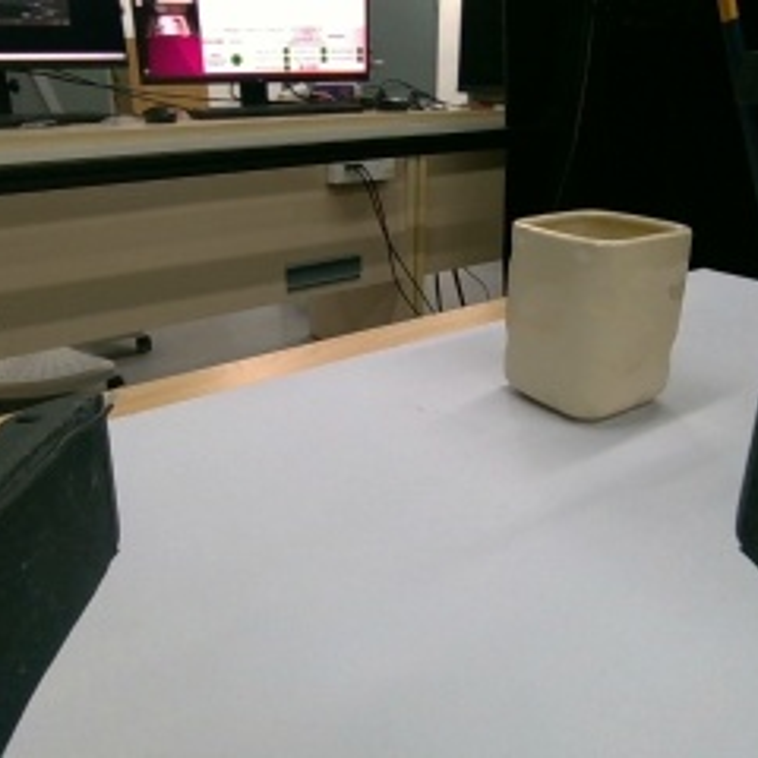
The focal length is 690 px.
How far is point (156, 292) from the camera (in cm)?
146.4
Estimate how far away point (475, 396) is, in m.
0.44
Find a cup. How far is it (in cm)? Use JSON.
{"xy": [598, 260], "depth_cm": 35.6}
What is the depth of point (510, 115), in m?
1.40
